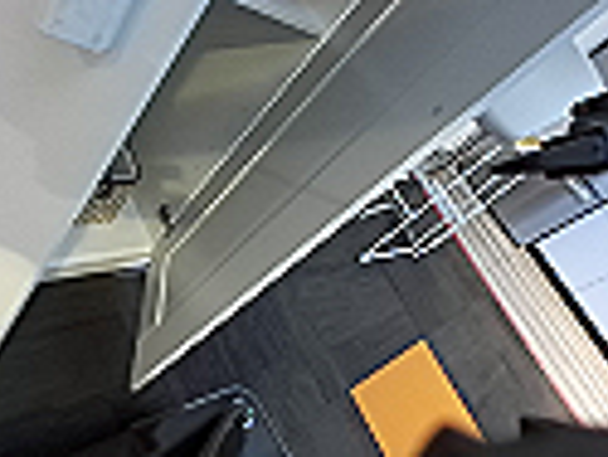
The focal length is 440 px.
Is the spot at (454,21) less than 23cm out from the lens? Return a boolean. false
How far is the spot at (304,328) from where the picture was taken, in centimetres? 152.4cm
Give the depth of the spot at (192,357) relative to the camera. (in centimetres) 117.9cm
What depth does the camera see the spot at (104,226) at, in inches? 44.7in
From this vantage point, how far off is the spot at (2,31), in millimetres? 214mm
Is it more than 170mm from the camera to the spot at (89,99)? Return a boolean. true
